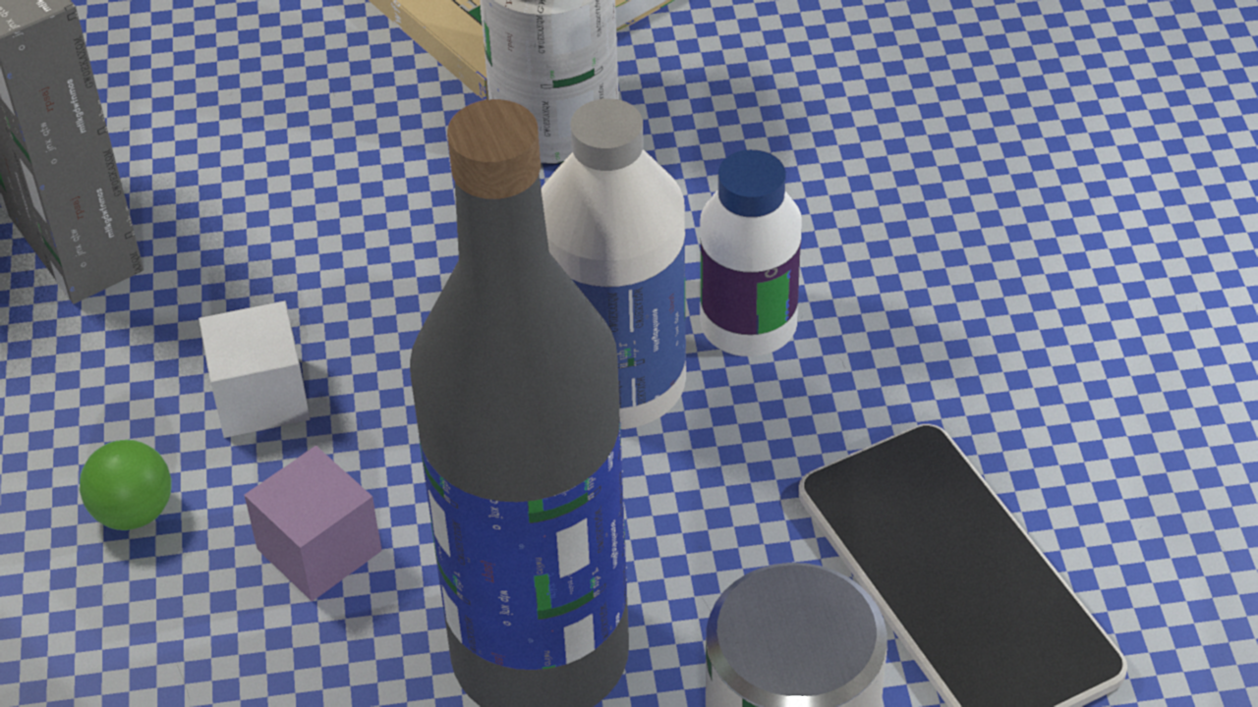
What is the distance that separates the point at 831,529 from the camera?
103.8 centimetres

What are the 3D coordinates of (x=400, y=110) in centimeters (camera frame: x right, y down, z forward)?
(-11.8, -12.6, 123.2)

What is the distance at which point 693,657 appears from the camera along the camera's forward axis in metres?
1.00

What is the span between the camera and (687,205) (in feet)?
3.88

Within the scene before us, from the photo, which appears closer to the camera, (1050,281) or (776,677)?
(776,677)

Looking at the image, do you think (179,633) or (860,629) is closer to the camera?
(860,629)

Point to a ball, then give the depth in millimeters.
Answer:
[125, 484], 1028 millimeters

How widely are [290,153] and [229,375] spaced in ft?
0.61

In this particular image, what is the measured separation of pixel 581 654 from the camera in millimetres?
957

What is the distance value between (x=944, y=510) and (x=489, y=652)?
0.721 feet

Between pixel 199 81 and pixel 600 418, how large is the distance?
0.47 m

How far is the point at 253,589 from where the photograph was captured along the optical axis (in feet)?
3.39

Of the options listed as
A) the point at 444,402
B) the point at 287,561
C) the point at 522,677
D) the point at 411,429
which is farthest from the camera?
the point at 411,429

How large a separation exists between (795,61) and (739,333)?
208mm

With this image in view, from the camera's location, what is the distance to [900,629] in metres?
1.00

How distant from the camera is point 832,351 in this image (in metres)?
1.12

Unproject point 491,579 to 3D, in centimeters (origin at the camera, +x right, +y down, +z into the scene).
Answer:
(-5.2, 8.7, 91.2)

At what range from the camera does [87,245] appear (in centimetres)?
112.7
